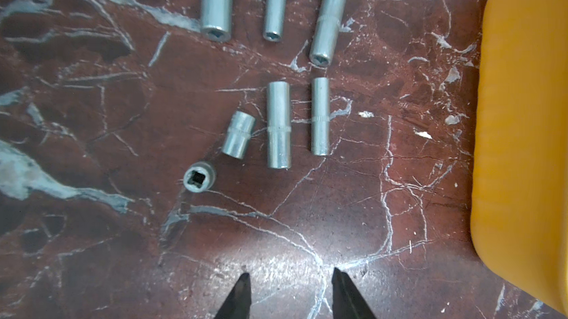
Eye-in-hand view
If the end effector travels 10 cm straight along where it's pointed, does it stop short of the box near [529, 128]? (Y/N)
N.
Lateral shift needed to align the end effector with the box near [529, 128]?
Right 13.7 cm.
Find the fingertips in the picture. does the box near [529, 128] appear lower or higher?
Higher.
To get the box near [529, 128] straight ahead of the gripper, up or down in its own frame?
Up.
